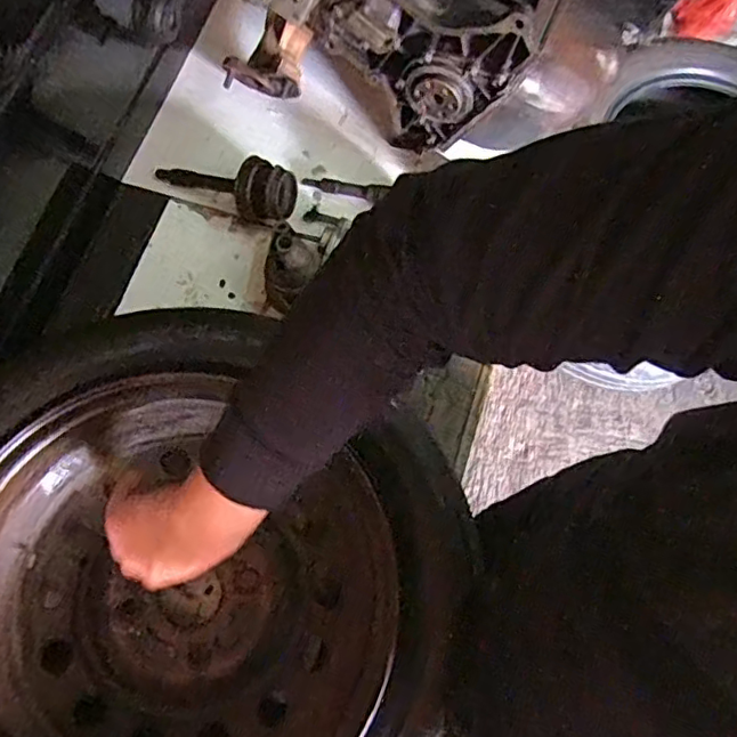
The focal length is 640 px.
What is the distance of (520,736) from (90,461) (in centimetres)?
45.6

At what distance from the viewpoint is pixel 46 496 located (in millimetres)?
610

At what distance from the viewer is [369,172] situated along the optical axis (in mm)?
883

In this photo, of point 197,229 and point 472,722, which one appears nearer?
point 472,722

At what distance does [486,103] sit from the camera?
74.4cm

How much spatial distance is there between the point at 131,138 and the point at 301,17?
0.967ft

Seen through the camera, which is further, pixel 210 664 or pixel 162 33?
pixel 162 33

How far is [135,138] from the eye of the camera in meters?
0.883

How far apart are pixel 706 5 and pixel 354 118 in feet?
4.325

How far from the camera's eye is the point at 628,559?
531 mm

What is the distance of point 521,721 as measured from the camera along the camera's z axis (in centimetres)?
51.0

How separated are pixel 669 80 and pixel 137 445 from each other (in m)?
1.101

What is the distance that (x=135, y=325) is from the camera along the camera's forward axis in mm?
625

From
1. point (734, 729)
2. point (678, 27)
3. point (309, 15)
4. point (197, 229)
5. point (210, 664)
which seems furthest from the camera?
point (678, 27)

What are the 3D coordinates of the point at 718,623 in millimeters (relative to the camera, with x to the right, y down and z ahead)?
(271, 197, 498)

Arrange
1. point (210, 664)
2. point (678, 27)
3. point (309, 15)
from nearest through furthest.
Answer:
1. point (210, 664)
2. point (309, 15)
3. point (678, 27)

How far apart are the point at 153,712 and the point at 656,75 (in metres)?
1.228

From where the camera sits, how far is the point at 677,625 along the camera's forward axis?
504mm

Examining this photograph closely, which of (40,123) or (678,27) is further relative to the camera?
(678,27)

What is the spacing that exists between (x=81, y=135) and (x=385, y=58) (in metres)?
0.408

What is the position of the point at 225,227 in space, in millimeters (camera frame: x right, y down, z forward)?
(-188, -185, 846)

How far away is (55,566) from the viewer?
649mm

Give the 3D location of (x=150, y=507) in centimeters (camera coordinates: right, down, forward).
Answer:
(-15.0, 9.5, 44.1)
